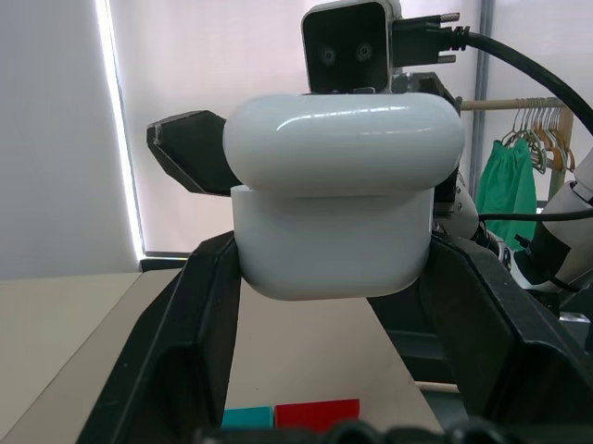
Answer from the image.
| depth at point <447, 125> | 7 cm |
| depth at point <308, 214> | 9 cm |
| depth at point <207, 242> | 9 cm |
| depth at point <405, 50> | 17 cm |
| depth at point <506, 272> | 7 cm |
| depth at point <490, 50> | 18 cm |
